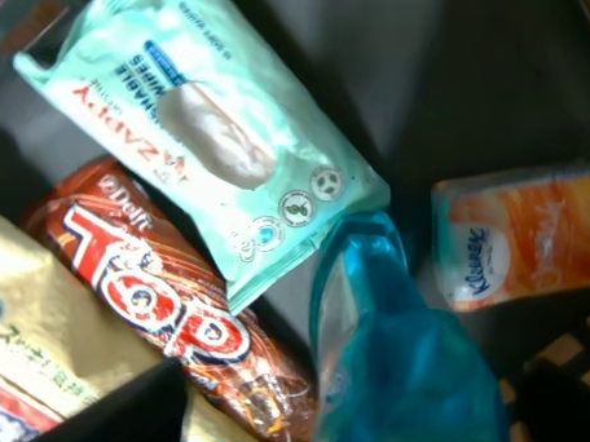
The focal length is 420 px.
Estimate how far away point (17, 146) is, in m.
0.167
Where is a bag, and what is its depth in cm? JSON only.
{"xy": [36, 350], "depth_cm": 15.6}
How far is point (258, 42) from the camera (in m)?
0.147
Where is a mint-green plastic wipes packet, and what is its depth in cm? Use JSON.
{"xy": [166, 78], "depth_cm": 14.0}
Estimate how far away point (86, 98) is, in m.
0.139
